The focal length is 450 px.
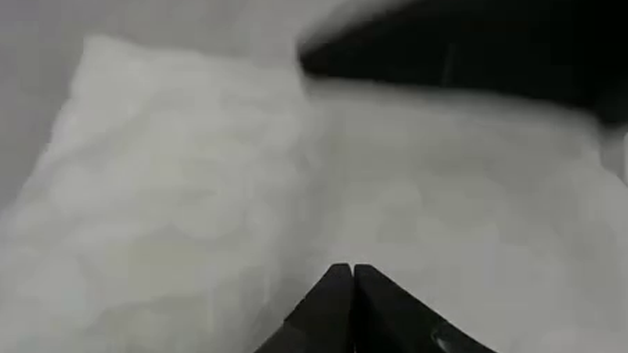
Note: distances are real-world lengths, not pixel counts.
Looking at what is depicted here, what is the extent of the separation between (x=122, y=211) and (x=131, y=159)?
0.079 ft

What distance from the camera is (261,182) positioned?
0.595ft

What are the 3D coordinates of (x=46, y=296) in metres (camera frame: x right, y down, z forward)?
(-0.083, 0.037, 0.135)

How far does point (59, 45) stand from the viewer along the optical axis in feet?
0.661

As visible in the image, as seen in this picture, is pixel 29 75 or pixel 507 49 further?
pixel 29 75

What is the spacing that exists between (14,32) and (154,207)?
109mm

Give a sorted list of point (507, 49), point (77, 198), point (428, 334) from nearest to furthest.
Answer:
point (428, 334)
point (507, 49)
point (77, 198)

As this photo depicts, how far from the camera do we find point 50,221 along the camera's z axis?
14.9cm

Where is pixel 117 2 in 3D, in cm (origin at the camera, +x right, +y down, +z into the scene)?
(-9.8, -8.6, 22.8)

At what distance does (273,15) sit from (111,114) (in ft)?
0.381

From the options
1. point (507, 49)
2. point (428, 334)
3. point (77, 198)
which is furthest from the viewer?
point (77, 198)

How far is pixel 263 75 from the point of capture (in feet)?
0.730

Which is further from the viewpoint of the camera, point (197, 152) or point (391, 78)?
point (197, 152)

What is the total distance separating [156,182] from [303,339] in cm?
12.1

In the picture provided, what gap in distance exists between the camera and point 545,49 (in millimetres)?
112

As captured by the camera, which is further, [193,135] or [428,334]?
[193,135]

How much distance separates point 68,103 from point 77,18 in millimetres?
54

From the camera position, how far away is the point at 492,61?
11.5 centimetres

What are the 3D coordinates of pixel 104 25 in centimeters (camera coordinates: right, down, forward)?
(-9.9, -7.1, 21.6)

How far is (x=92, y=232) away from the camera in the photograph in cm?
15.1

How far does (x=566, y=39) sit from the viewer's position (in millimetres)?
110

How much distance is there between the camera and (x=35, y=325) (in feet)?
0.424

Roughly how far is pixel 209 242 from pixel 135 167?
0.138 feet
